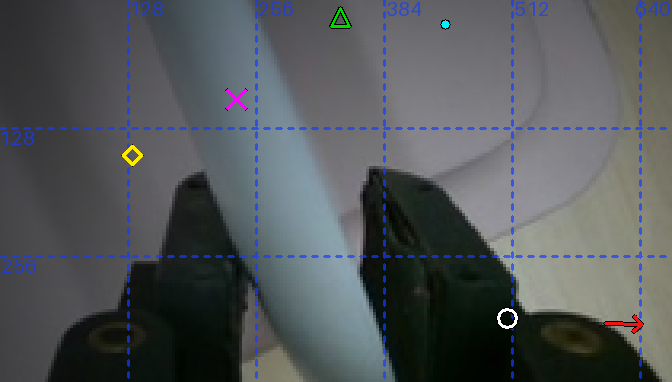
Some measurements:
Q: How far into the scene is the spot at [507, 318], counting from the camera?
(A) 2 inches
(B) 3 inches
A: (B) 3 inches
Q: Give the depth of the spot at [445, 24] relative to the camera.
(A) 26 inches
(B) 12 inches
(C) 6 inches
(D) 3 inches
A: (C) 6 inches
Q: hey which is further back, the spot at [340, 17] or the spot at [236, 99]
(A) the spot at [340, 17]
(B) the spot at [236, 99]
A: (A) the spot at [340, 17]
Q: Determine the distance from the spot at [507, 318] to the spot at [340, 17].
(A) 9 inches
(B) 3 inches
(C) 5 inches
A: (B) 3 inches
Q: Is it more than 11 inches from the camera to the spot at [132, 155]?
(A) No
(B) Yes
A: (A) No
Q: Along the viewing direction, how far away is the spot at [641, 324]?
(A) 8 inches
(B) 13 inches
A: (B) 13 inches
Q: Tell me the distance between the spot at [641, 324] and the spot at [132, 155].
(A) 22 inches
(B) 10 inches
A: (B) 10 inches
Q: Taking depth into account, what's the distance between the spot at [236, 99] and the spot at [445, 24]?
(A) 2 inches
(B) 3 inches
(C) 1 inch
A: (B) 3 inches
